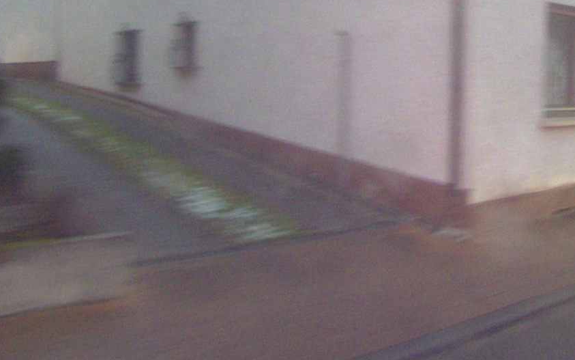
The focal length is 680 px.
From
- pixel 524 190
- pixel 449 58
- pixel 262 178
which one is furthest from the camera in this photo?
pixel 262 178

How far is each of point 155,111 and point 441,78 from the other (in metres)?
7.11

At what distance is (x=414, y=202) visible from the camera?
7555 mm

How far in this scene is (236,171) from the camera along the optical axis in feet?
28.0

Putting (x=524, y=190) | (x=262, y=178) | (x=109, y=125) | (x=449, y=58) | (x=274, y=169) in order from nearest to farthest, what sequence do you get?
1. (x=449, y=58)
2. (x=524, y=190)
3. (x=262, y=178)
4. (x=274, y=169)
5. (x=109, y=125)

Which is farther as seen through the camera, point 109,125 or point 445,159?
point 109,125

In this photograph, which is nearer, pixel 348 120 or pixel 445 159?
pixel 445 159

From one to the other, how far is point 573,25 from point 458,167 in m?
2.90

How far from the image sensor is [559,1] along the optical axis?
7.83 m

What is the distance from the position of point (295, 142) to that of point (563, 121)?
3471 mm

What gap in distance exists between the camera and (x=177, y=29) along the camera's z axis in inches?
471

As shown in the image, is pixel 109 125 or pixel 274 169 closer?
pixel 274 169

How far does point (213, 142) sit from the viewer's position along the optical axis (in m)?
10.0

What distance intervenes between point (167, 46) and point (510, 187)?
7298mm

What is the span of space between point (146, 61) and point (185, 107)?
1.81 metres

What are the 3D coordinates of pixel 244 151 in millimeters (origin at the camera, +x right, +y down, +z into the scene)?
(-609, -387, 9651)

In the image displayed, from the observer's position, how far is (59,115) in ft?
36.6

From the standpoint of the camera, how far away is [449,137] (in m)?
7.09

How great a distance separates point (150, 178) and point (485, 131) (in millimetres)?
3750

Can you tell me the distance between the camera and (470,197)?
273 inches

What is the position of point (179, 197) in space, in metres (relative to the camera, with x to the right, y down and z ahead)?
(-1.13, 0.17, 7.20)

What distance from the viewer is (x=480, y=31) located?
6.74 metres

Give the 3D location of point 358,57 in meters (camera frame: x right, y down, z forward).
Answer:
(0.86, -1.44, 8.14)
